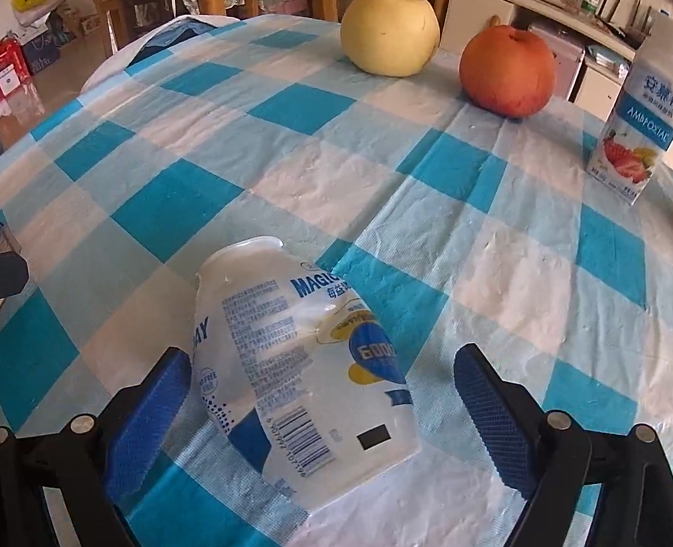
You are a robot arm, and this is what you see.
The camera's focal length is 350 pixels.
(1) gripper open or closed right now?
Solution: The gripper is open, with its two fingers spread apart.
(2) How far back from the lens is the yellow pear located at column 391, row 30? Tell me briefly.
Solution: I'd say 7.9 in.
(3) How far is the surface at column 64, row 313 from where the picture was taken? Tell me briefly.
Solution: About 4.9 in.
(4) quick q: the red apple located at column 509, row 69 under 3 in from the cam?
Solution: no
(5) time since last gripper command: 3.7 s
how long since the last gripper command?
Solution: It has been 3.7 s since the last gripper command.
(6) What's the 3D distance the red apple located at column 509, row 69 to the spot located at column 306, row 373? Tell me briefly.
Solution: I get 9.0 in.
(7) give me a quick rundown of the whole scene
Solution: A white bottle with blue and yellow printing is on a table with a blue and white checked cloth, between two dark gripper fingers with blue pads. A yellow fruit and an orange-red fruit sit toward the back, with a drink carton on the right. Chair parts and some household clutter are visible in the background.
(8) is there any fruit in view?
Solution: Yes, there is fruit near the far edge of the table.
